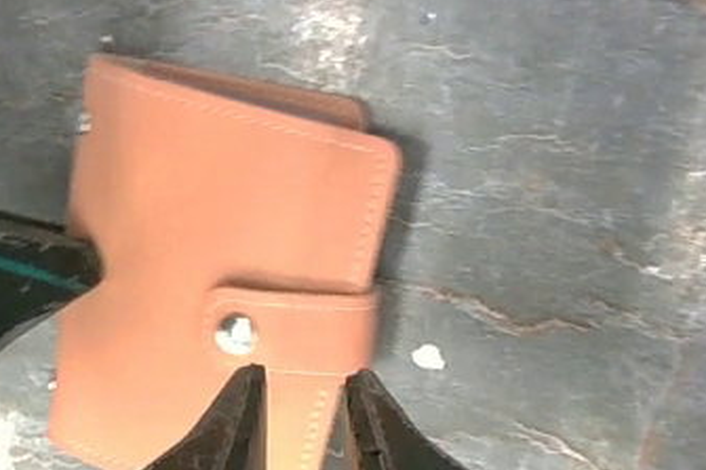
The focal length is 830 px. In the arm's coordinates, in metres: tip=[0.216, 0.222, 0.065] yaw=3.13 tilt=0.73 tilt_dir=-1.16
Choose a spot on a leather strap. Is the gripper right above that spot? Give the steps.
Leather strap: at (302, 445)
Spot straight below the gripper: (368, 326)
Error right in the picture ≈ -0.016 m
Error up in the picture ≈ -0.031 m
Picture right, in the arm's axes = (cos(yaw), sin(yaw)) = (cos(3.13), sin(3.13)) = (-1.000, 0.012)
Picture up, in the arm's axes = (-sin(yaw), cos(yaw)) = (-0.012, -1.000)
Move = error right × picture right + error up × picture up = -0.016 × (-1.000, 0.012) + (-0.031) × (-0.012, -1.000) = (0.016, 0.031) m
New position = tip + move = (0.216, 0.222) + (0.016, 0.031) = (0.232, 0.253) m
Distance to move = √(0.016² + 0.031²) = 0.035 m
Lined up (within 0.02 m)? 0.035 ≥ 0.02, so no
